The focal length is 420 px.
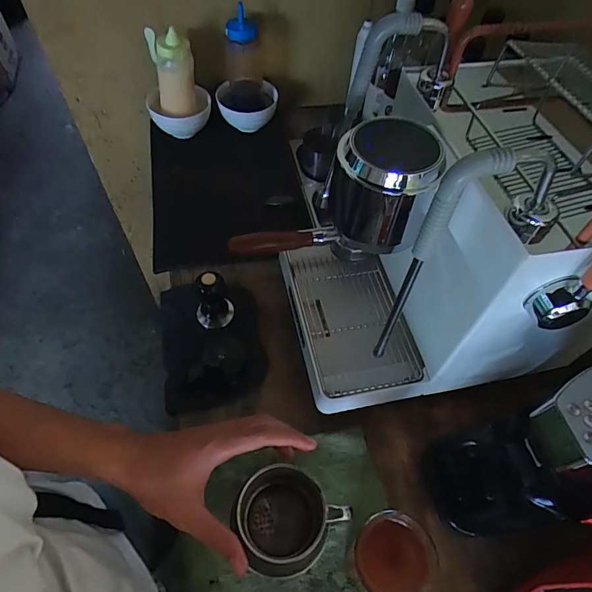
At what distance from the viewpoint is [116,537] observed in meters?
0.416

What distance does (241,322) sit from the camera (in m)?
0.669

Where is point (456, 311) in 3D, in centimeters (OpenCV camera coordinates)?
(19.2, 1.9, 50.5)

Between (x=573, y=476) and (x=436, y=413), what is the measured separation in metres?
0.173

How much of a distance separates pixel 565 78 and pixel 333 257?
1.218 ft

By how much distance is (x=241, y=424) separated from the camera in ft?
1.179

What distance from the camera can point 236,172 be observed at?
3.316 ft

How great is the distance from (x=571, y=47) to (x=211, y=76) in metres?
0.721

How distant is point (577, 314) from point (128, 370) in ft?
4.364

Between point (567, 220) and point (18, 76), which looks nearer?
point (567, 220)

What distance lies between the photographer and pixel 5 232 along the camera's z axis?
1.580 m

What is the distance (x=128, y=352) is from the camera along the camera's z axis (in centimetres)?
140.8

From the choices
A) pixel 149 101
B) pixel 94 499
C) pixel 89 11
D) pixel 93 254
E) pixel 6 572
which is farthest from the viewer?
pixel 93 254

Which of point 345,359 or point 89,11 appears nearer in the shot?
point 345,359

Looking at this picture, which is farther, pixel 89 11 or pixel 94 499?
pixel 89 11

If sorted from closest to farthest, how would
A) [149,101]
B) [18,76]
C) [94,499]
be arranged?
[94,499] < [149,101] < [18,76]

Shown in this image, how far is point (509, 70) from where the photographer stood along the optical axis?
47.8 centimetres

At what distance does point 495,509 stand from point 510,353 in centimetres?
18.3

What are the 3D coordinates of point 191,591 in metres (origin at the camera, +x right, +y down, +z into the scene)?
(-0.113, 0.319, 0.456)

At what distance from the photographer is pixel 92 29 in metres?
0.701

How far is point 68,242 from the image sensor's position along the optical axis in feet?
5.490

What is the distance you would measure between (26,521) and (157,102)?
802 mm

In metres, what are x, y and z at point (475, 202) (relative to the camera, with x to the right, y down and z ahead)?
(0.167, -0.087, 0.392)
